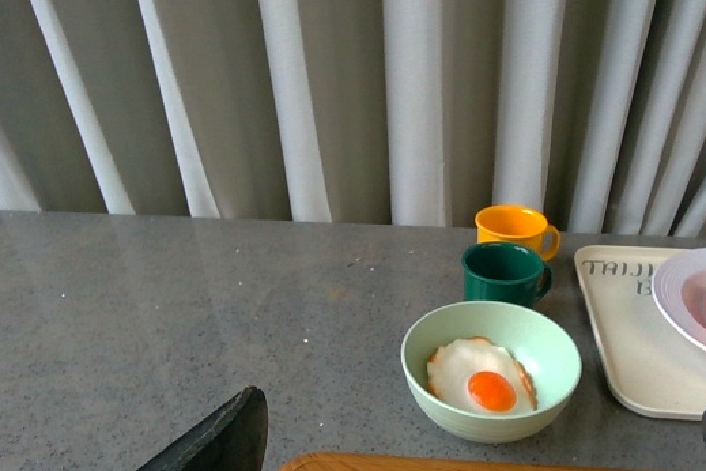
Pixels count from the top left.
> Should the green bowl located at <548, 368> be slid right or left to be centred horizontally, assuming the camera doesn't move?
left
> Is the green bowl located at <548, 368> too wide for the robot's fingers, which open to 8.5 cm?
Yes.
